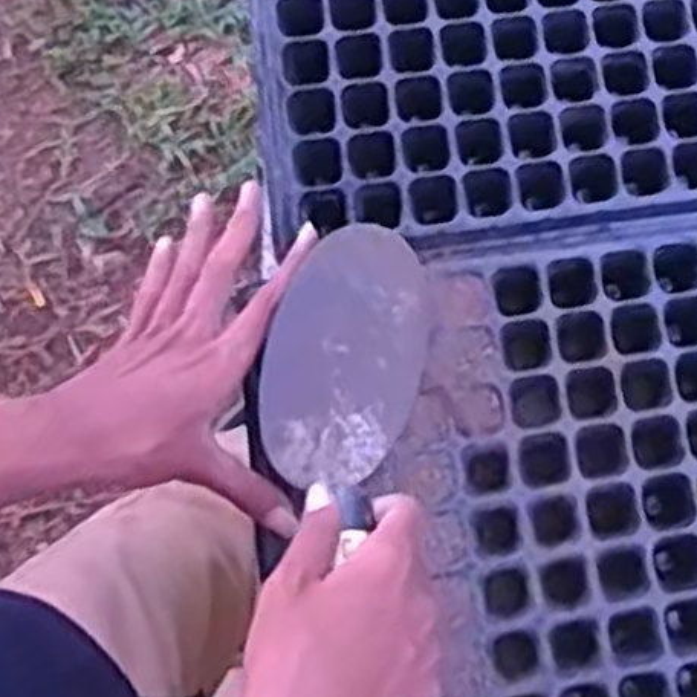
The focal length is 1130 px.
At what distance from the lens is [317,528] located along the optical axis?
548 mm

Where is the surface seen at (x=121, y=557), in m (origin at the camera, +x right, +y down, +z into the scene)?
(-0.134, 0.122, 0.742)

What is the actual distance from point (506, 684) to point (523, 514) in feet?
0.278

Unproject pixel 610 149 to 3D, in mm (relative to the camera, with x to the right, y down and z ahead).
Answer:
(156, -118, 656)

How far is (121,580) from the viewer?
0.724m

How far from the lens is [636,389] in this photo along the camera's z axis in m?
0.644

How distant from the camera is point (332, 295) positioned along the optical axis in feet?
2.018

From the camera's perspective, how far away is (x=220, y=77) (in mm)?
1525

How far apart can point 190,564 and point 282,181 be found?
0.261 m

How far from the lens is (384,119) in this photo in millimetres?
667

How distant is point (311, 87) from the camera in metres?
0.670

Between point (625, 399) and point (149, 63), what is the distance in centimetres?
109.7

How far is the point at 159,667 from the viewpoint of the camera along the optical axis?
682 millimetres

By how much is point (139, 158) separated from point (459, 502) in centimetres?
103.3

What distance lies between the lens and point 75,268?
1.543m

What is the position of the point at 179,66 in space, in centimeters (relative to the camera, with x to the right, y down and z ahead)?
(-22.9, -38.3, 154.5)

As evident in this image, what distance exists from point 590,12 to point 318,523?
1.140 ft
